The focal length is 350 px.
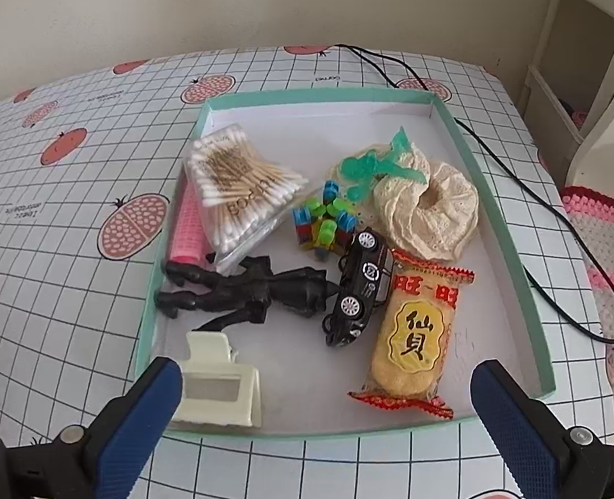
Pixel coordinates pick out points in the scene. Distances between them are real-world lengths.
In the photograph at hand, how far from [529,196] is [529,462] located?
27.4 centimetres

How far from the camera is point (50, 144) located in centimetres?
35.8

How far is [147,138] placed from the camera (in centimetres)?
33.4

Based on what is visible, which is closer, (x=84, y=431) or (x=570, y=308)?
(x=84, y=431)

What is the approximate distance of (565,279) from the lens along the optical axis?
218mm

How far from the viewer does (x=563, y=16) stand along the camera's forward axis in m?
0.326

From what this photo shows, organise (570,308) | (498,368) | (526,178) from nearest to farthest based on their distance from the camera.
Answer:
1. (498,368)
2. (570,308)
3. (526,178)

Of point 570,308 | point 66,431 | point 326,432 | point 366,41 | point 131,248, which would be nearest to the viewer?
point 66,431

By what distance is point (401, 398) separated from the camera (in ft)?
0.535

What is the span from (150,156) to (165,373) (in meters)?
0.281

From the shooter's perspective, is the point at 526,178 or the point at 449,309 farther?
the point at 526,178

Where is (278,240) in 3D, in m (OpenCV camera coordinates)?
(-0.020, -0.006, 0.246)

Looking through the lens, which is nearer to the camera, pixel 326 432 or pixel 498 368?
pixel 498 368

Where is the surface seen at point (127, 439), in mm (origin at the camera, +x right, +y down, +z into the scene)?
(-45, 46, 69)

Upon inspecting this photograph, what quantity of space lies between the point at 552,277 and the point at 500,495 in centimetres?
16.5

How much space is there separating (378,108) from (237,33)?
12.90 inches

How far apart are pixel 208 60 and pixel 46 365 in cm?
43.1

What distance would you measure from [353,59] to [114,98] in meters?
0.334

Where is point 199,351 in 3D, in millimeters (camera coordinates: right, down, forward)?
(-57, 54, 173)

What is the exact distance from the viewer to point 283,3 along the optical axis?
1.450ft

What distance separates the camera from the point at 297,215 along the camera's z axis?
0.204 m

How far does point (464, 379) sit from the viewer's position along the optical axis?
0.182m

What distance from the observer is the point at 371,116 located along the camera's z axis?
329 millimetres
